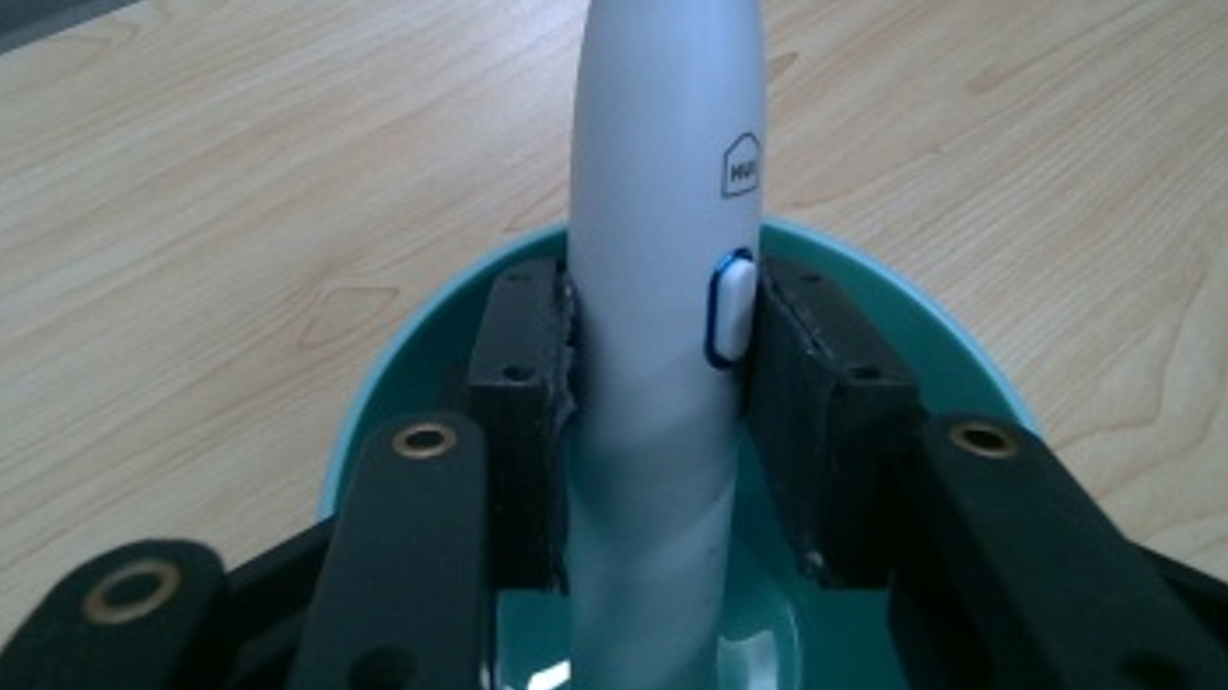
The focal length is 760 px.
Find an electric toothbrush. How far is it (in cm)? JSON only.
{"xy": [666, 124], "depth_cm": 8.6}
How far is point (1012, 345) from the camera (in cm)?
21.3
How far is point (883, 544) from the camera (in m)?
0.076
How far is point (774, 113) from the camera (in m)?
0.266
